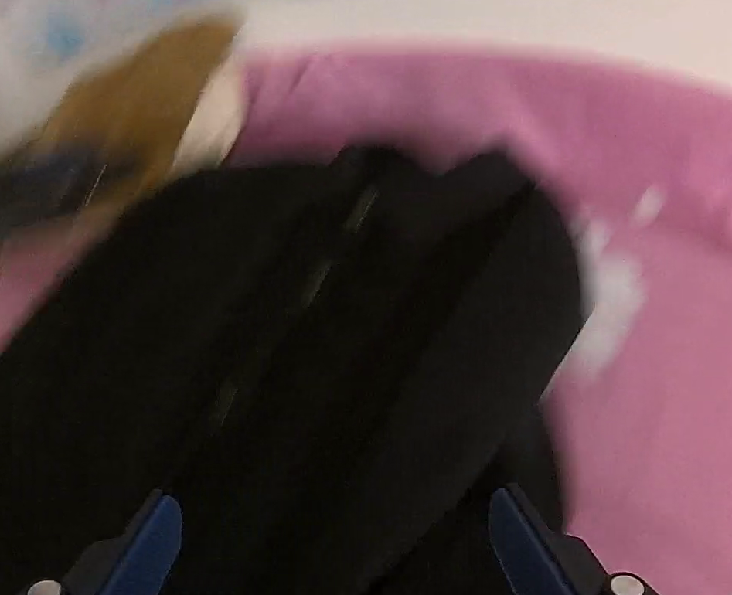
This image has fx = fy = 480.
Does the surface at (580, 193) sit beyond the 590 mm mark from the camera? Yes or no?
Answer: no
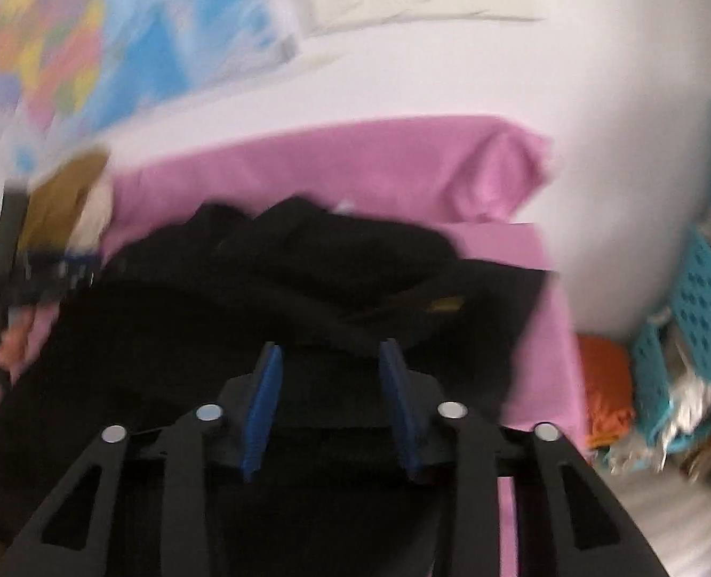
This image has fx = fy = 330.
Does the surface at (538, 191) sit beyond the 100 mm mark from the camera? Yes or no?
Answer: yes
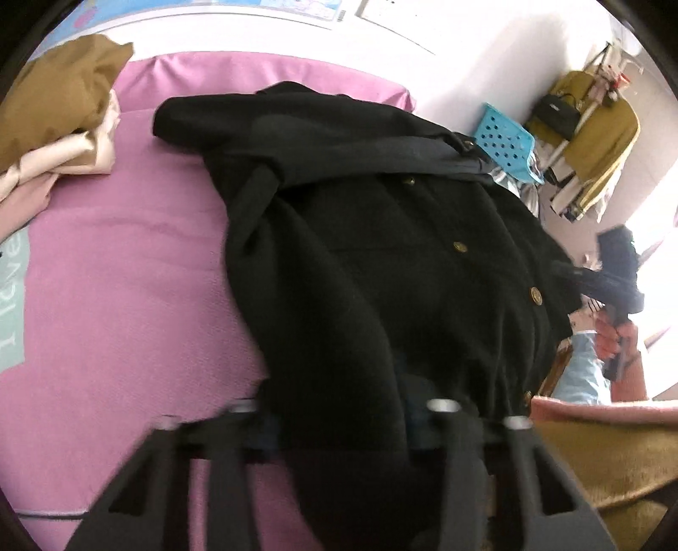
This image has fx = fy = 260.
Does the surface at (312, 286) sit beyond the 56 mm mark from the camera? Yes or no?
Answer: yes
